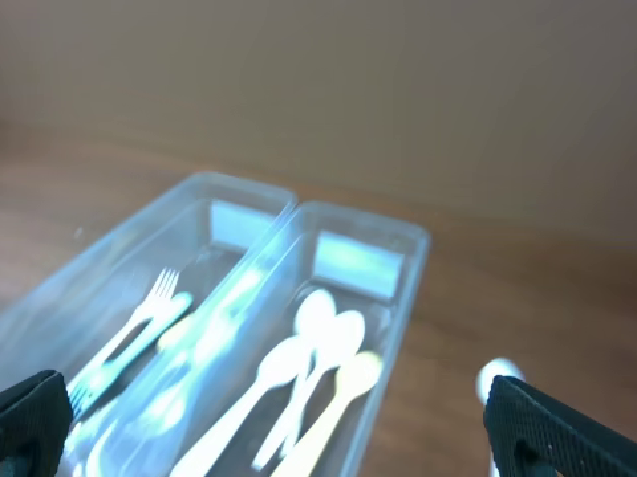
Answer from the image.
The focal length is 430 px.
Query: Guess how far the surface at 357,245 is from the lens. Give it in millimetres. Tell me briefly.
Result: About 450 millimetres from the camera.
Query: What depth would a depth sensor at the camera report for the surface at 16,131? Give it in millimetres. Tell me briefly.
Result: Approximately 782 millimetres.
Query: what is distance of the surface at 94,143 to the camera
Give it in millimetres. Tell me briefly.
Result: Close to 760 millimetres.
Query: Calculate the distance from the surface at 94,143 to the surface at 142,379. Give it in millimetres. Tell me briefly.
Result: Best guess: 561 millimetres.
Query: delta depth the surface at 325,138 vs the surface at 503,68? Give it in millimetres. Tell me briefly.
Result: Looks like 116 millimetres.
